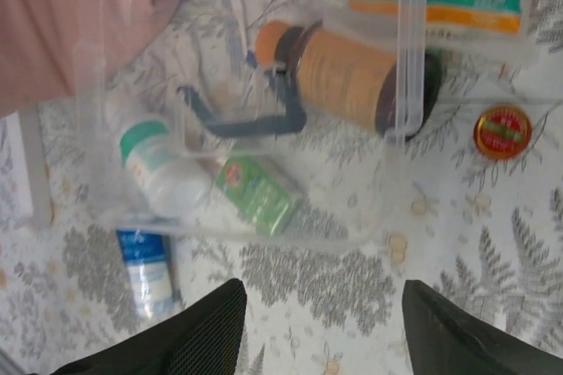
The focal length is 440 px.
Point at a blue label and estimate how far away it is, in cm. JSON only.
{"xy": [143, 246], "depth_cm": 33.2}
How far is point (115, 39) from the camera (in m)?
0.335
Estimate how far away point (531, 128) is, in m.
0.202
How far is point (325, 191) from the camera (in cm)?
26.9
